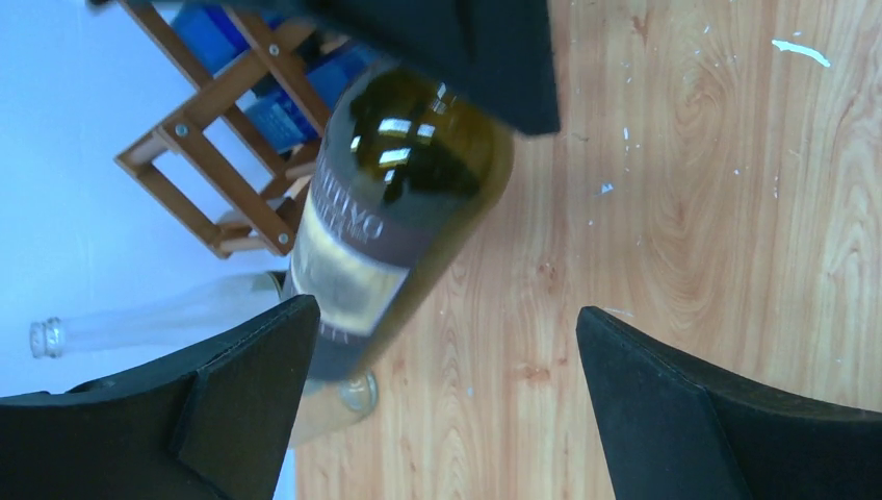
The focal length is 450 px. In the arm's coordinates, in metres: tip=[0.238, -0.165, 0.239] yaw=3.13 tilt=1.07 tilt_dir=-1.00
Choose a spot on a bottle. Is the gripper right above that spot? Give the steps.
Bottle: pixel (400, 208)
Spot straight below the gripper: (681, 273)
Error right in the image ≈ -0.024 m
Error up in the image ≈ 0.035 m
Image right, in the arm's axes = (cos(yaw), sin(yaw)) = (cos(3.13), sin(3.13)) = (-1.000, 0.012)
Image up, in the arm's axes = (-sin(yaw), cos(yaw)) = (-0.012, -1.000)
Move = error right × image right + error up × image up = -0.024 × (-1.000, 0.012) + 0.035 × (-0.012, -1.000) = (0.024, -0.035) m
New position = tip + move = (0.238, -0.165) + (0.024, -0.035) = (0.262, -0.200) m
Distance to move = √(0.024² + (-0.035)²) = 0.042 m
Lined up (within 0.02 m)? 0.042 ≥ 0.02, so no
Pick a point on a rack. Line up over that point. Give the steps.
Rack: pixel (213, 156)
Spot straight below the gripper: (681, 273)
Error right in the image ≈ -0.242 m
Error up in the image ≈ 0.078 m
Image right, in the arm's axes = (cos(yaw), sin(yaw)) = (cos(3.13), sin(3.13)) = (-1.000, 0.012)
Image up, in the arm's axes = (-sin(yaw), cos(yaw)) = (-0.012, -1.000)
Move = error right × image right + error up × image up = -0.242 × (-1.000, 0.012) + 0.078 × (-0.012, -1.000) = (0.241, -0.081) m
New position = tip + move = (0.238, -0.165) + (0.241, -0.081) = (0.479, -0.246) m
Distance to move = √(0.241² + (-0.081)²) = 0.254 m
Lined up before the move (within 0.02 m)? 0.254 ≥ 0.02, so no
